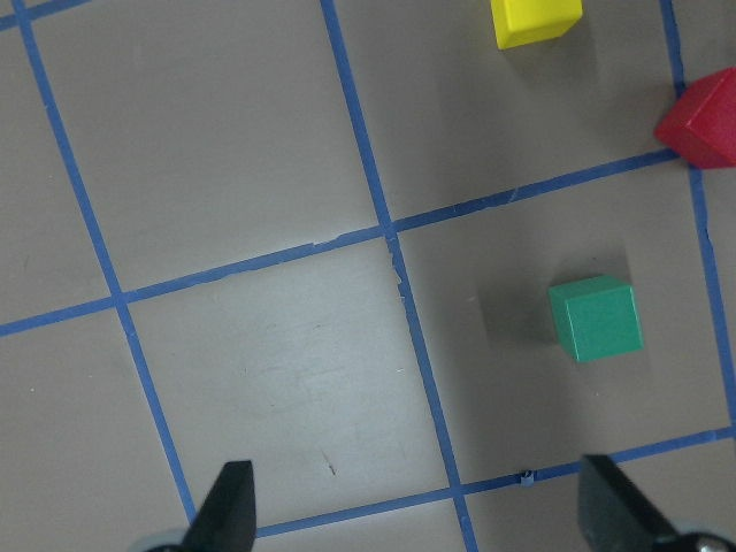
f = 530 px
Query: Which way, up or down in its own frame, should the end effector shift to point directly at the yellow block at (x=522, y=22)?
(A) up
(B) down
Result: A
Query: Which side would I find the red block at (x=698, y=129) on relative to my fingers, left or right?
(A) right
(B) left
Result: A
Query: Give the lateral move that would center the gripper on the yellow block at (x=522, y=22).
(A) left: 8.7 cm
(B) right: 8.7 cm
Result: B
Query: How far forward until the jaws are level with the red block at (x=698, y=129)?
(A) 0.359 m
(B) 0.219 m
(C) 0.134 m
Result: B
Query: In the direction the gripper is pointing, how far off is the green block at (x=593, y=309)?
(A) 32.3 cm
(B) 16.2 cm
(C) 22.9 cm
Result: C
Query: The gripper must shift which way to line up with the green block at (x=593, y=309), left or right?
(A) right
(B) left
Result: A
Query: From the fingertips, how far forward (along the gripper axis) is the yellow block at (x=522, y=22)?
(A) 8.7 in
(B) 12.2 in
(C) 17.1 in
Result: A
